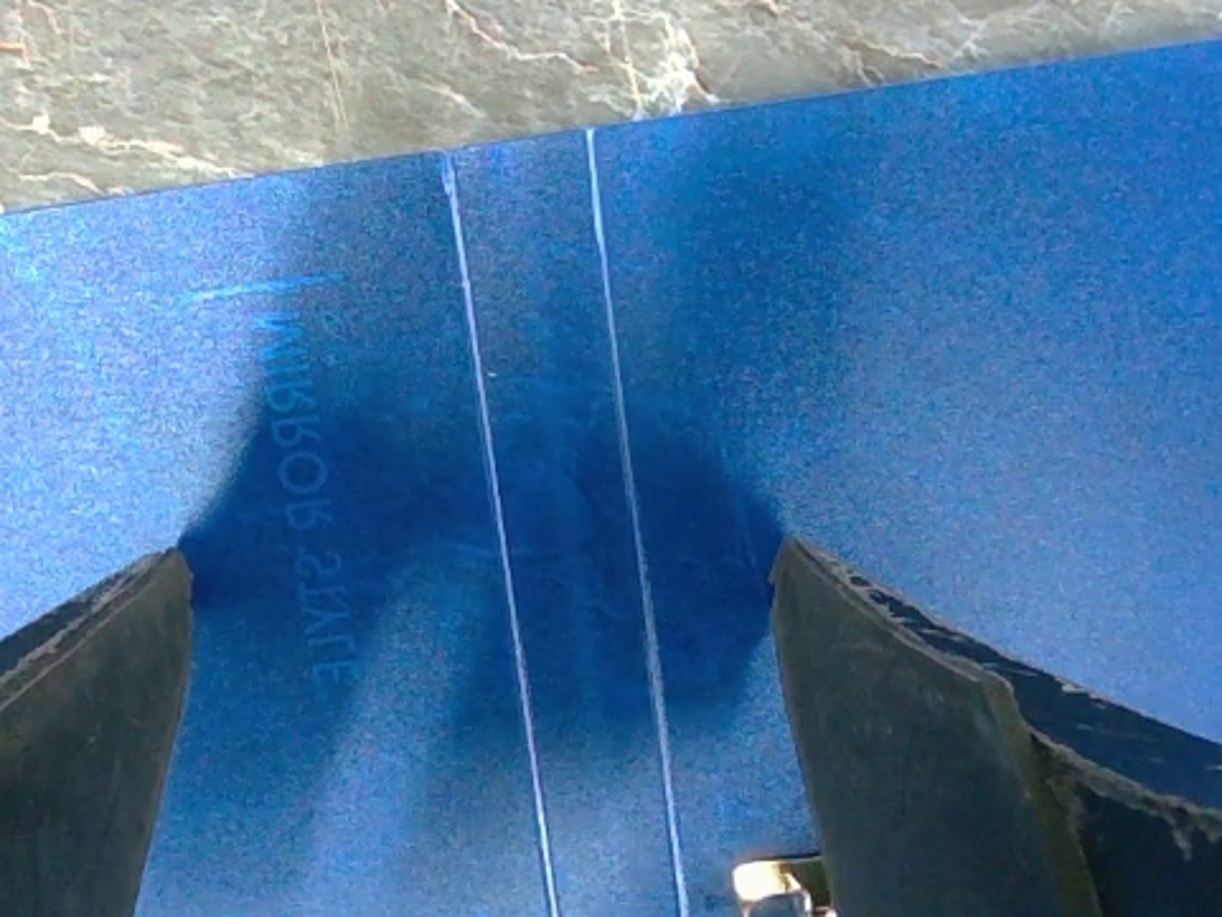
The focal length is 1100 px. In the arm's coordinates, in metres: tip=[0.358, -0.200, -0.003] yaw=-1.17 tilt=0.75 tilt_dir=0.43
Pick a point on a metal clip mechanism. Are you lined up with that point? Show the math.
Metal clip mechanism: pixel (781, 885)
Going straight down, the gripper lands at: (480, 579)
Error right in the image ~ 0.042 m
Error up in the image ~ -0.043 m
Image right, in the arm's axes = (cos(yaw), sin(yaw)) = (cos(-1.17), sin(-1.17)) = (0.390, -0.921)
Image up, in the arm's axes = (-sin(yaw), cos(yaw)) = (0.921, 0.390)
Move = error right * image right + error up * image up = 0.042 * (0.390, -0.921) + (-0.043) * (0.921, 0.390) = (-0.023, -0.055) m
Goal = tip + move = (0.358, -0.200) + (-0.023, -0.055) = (0.335, -0.255) m
Length of the move = sqrt((-0.023)**2 + (-0.055)**2) = 0.060 m
Lined up (within 0.02 m)? 0.060 >= 0.02, so no
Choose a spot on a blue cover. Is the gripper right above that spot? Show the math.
Blue cover: pixel (1081, 331)
Going straight down, the gripper lands at: (480, 579)
Error right in the image ~ 0.076 m
Error up in the image ~ 0.034 m
Image right, in the arm's axes = (cos(yaw), sin(yaw)) = (cos(-1.17), sin(-1.17)) = (0.390, -0.921)
Image up, in the arm's axes = (-sin(yaw), cos(yaw)) = (0.921, 0.390)
Move = error right * image right + error up * image up = 0.076 * (0.390, -0.921) + 0.034 * (0.921, 0.390) = (0.061, -0.057) m
Goal = tip + move = (0.358, -0.200) + (0.061, -0.057) = (0.419, -0.257) m
Length of the move = sqrt(0.061**2 + (-0.057)**2) = 0.083 m
Lined up (within 0.02 m)? 0.083 >= 0.02, so no
